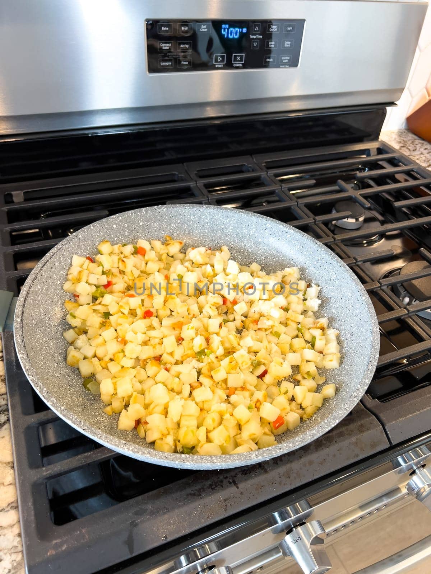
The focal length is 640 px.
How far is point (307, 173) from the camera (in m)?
1.405
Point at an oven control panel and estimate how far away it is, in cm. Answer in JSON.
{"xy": [222, 45], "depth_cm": 120.9}
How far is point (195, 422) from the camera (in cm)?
86.9
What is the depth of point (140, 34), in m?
1.145
